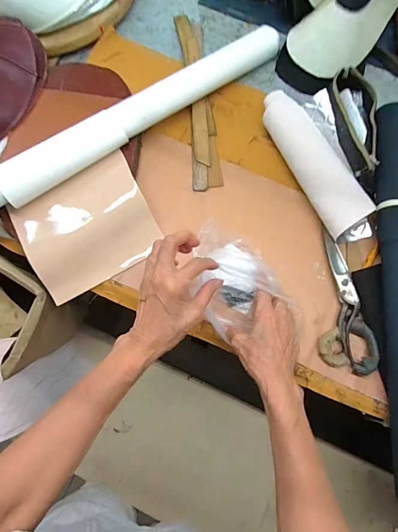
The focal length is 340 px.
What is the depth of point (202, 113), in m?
0.546
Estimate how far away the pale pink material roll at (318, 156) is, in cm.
49.5
